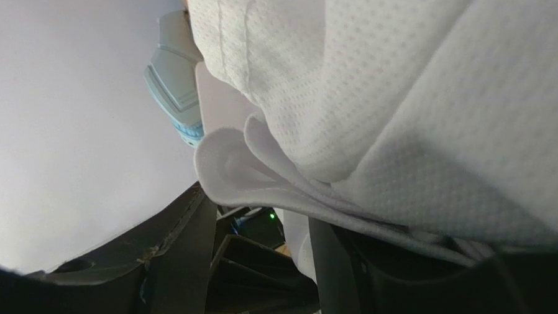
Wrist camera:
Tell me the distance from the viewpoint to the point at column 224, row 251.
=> about 0.238m
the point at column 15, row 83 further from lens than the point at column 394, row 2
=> yes
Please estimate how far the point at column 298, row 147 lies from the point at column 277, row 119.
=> about 0.012m
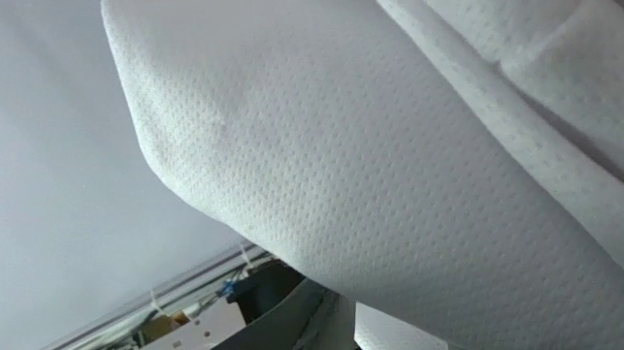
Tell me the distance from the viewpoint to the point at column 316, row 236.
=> about 0.093m
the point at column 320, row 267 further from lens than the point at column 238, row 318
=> no
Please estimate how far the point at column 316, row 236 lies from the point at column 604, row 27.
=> about 0.049m
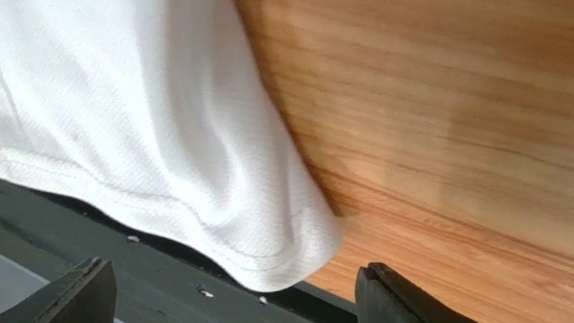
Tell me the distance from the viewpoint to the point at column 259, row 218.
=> about 0.168m
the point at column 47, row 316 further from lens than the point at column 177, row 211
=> no
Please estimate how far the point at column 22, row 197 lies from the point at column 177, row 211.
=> about 0.167m
